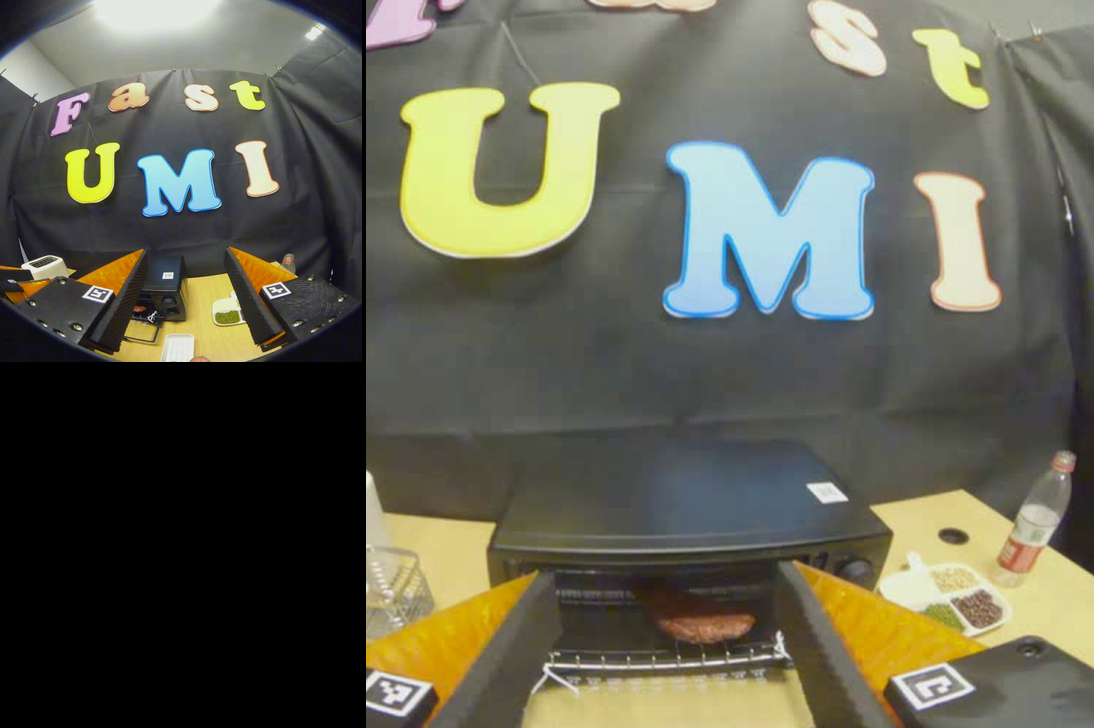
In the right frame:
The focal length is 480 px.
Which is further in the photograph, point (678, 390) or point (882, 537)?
point (678, 390)

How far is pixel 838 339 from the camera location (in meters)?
0.764

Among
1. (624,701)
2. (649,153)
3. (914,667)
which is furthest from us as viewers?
(649,153)

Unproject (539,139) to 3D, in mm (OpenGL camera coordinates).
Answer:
(-268, 384, -575)

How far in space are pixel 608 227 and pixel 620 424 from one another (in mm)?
334

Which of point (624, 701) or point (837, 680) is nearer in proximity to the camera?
point (837, 680)

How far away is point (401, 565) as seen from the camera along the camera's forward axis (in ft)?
1.226

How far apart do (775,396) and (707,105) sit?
0.547 m

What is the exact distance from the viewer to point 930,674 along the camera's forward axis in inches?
2.70

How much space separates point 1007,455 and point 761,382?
595 mm

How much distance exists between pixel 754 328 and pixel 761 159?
30.9cm

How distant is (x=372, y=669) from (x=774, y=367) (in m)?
0.707

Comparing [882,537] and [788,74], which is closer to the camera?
[882,537]

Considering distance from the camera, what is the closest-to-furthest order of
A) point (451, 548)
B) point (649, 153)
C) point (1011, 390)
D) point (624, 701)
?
point (624, 701) → point (451, 548) → point (649, 153) → point (1011, 390)

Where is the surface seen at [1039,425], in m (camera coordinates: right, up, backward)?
(0.683, -0.147, -0.846)

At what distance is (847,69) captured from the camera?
26.80 inches

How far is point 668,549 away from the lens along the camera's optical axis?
1.088 feet

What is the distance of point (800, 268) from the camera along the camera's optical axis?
0.738 metres

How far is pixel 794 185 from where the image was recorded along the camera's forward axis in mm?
705

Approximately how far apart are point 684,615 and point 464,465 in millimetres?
451

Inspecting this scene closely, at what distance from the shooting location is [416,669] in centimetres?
6.4

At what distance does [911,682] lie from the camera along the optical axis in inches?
2.64

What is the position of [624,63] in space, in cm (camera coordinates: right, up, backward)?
(-14.4, 54.6, -58.3)
